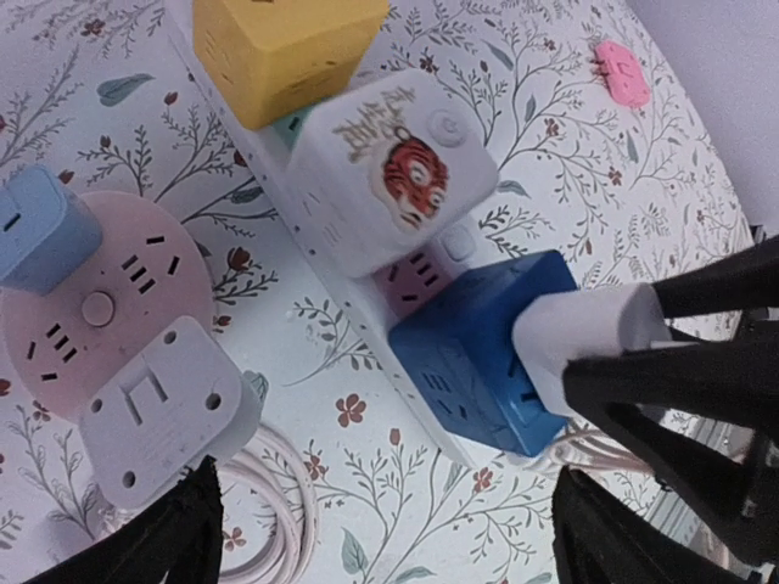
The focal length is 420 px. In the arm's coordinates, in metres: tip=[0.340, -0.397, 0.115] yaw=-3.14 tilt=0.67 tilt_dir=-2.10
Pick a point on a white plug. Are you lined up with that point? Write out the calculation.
White plug: pixel (179, 404)
Going straight down, the gripper lands at: (304, 418)
Offset right in the image ≈ -0.053 m
Offset up in the image ≈ 0.017 m
Image right, in the arm's axes = (cos(yaw), sin(yaw)) = (cos(-3.14), sin(-3.14)) = (-1.000, -0.002)
Image up, in the arm's axes = (-sin(yaw), cos(yaw)) = (0.002, -1.000)
Move = offset right * image right + offset up * image up = -0.053 * (-1.000, -0.002) + 0.017 * (0.002, -1.000) = (0.053, -0.017) m
Target = tip + move = (0.340, -0.397) + (0.053, -0.017) = (0.393, -0.414) m
Distance to move = sqrt(0.053^2 + (-0.017)^2) = 0.056 m
Lined up (within 0.02 m)? 0.056 >= 0.02, so no
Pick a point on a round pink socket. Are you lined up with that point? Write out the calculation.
Round pink socket: pixel (71, 337)
Going straight down, the gripper lands at: (304, 418)
Offset right in the image ≈ -0.106 m
Offset up in the image ≈ 0.036 m
Image right, in the arm's axes = (cos(yaw), sin(yaw)) = (cos(-3.14), sin(-3.14)) = (-1.000, -0.002)
Image up, in the arm's axes = (-sin(yaw), cos(yaw)) = (0.002, -1.000)
Move = offset right * image right + offset up * image up = -0.106 * (-1.000, -0.002) + 0.036 * (0.002, -1.000) = (0.106, -0.036) m
Target = tip + move = (0.340, -0.397) + (0.106, -0.036) = (0.446, -0.433) m
Distance to move = sqrt(0.106^2 + (-0.036)^2) = 0.112 m
Lined up (within 0.02 m)? 0.112 >= 0.02, so no
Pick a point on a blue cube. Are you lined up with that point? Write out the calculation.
Blue cube: pixel (453, 346)
Going straight down, the gripper lands at: (304, 418)
Offset right in the image ≈ 0.034 m
Offset up in the image ≈ 0.037 m
Image right, in the arm's axes = (cos(yaw), sin(yaw)) = (cos(-3.14), sin(-3.14)) = (-1.000, -0.002)
Image up, in the arm's axes = (-sin(yaw), cos(yaw)) = (0.002, -1.000)
Move = offset right * image right + offset up * image up = 0.034 * (-1.000, -0.002) + 0.037 * (0.002, -1.000) = (-0.034, -0.037) m
Target = tip + move = (0.340, -0.397) + (-0.034, -0.037) = (0.306, -0.434) m
Distance to move = sqrt((-0.034)^2 + (-0.037)^2) = 0.050 m
Lined up (within 0.02 m)? 0.050 >= 0.02, so no
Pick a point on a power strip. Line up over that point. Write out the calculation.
Power strip: pixel (374, 301)
Going straight down, the gripper lands at: (304, 418)
Offset right in the image ≈ 0.023 m
Offset up in the image ≈ 0.056 m
Image right, in the arm's axes = (cos(yaw), sin(yaw)) = (cos(-3.14), sin(-3.14)) = (-1.000, -0.002)
Image up, in the arm's axes = (-sin(yaw), cos(yaw)) = (0.002, -1.000)
Move = offset right * image right + offset up * image up = 0.023 * (-1.000, -0.002) + 0.056 * (0.002, -1.000) = (-0.023, -0.056) m
Target = tip + move = (0.340, -0.397) + (-0.023, -0.056) = (0.317, -0.453) m
Distance to move = sqrt((-0.023)^2 + (-0.056)^2) = 0.061 m
Lined up before moving (within 0.02 m)? 0.061 >= 0.02, so no
